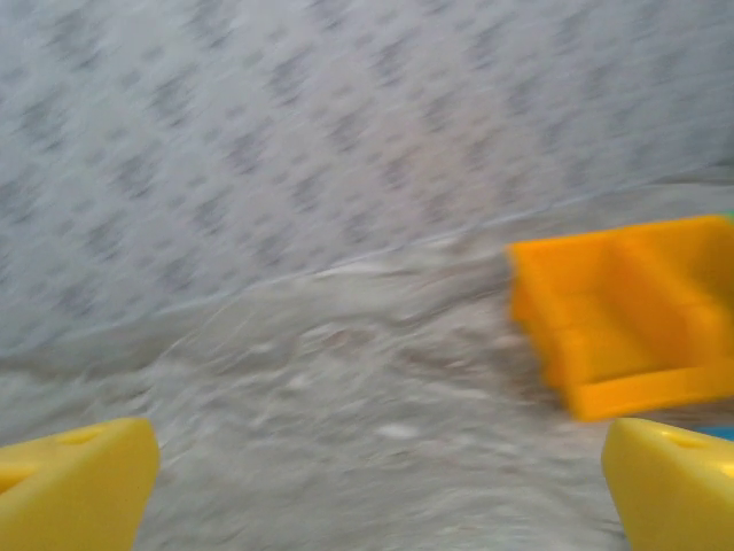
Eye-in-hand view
### how far away is point (548, 41) from the camera in this shot
A rough figure will do.
It's 54 cm away.

### Checking: how far is point (510, 346) from my camera right now? A rough figure will do.
Somewhere near 46 cm.

### What's the distance to point (273, 502) from the camera position? A rough figure will do.
Around 35 cm.

